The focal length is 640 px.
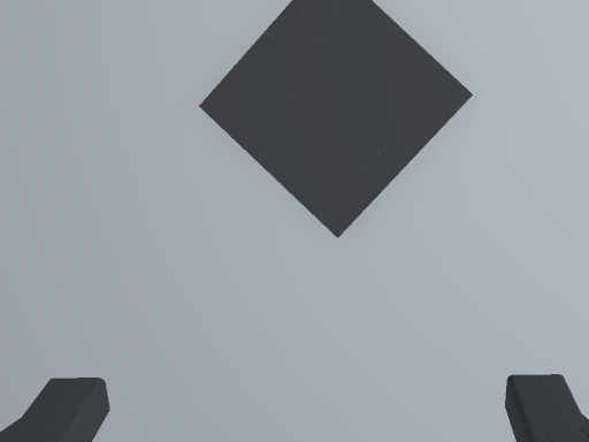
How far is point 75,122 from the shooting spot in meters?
0.285

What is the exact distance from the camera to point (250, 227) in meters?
0.274

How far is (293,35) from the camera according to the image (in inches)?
10.17

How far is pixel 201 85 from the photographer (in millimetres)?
272

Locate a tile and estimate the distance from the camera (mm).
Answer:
(335, 99), 258 mm

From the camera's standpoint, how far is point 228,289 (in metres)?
0.278

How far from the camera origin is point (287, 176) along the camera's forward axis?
0.867 ft

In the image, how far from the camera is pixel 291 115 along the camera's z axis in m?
0.262

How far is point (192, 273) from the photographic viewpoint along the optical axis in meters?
0.281
